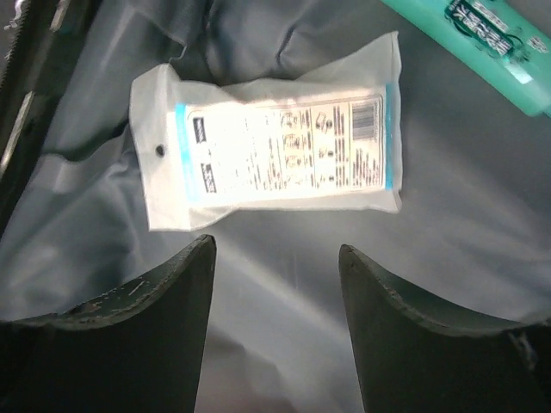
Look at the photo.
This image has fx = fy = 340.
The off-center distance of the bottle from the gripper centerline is 11.3 centimeters to the right.
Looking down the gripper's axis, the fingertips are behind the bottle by 10.4 centimeters.
